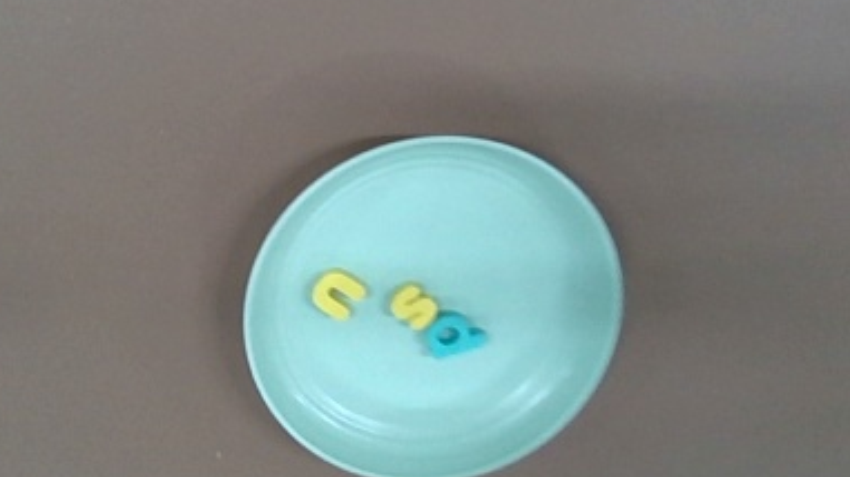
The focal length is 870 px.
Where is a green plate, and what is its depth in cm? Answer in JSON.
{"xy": [476, 221], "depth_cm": 45.4}
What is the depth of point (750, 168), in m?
0.46
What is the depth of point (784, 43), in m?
0.44
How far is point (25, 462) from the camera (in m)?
0.49
